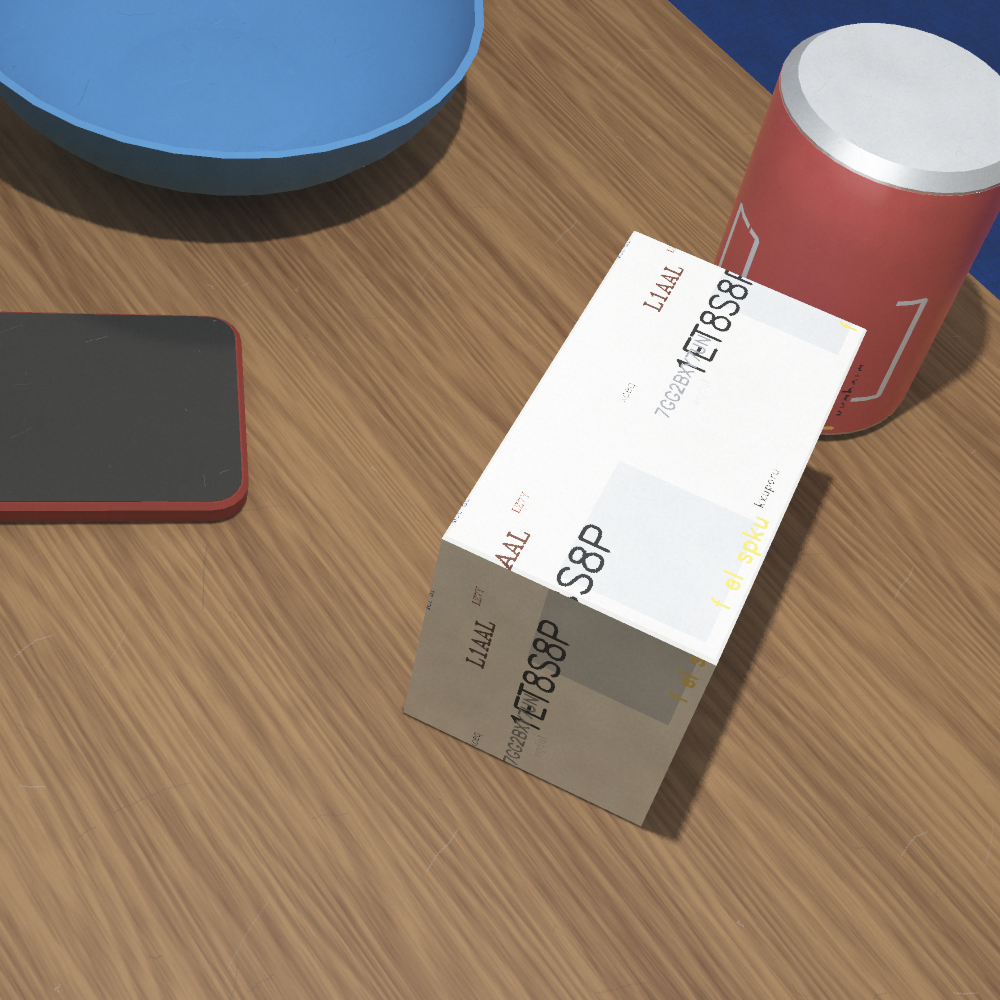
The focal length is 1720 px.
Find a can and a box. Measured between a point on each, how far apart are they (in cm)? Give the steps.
Can: at (871, 196), depth ~ 47.5 cm
Box: at (626, 524), depth ~ 41.5 cm
Offset in the image plane ~ 11.5 cm
Depth offset = 47.5 - 41.5 = 6.0 cm
Straight-line distance = sqrt(offset in the image plane**2 + depth offset**2) = sqrt(11.5**2 + 6.0**2) = 13.0 cm
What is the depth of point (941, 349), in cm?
59.0
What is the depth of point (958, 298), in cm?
60.8
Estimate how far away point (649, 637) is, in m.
0.398
